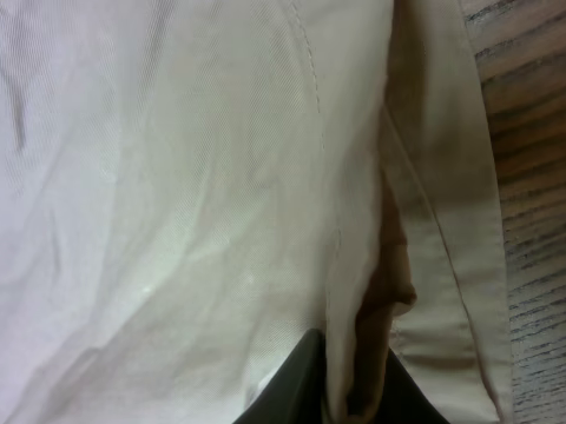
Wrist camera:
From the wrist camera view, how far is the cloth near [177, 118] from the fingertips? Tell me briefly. The cloth near [177, 118] sits 0.102 m from the gripper's fingertips.
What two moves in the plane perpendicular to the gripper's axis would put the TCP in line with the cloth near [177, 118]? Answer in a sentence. The gripper should go 0.060 m to the left and 0.044 m up.
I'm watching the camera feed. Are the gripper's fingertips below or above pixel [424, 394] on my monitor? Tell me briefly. The gripper's fingertips appear above pixel [424, 394] in the image.
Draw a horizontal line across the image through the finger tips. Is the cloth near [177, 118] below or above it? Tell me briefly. In the image, the cloth near [177, 118] is above the finger tips.
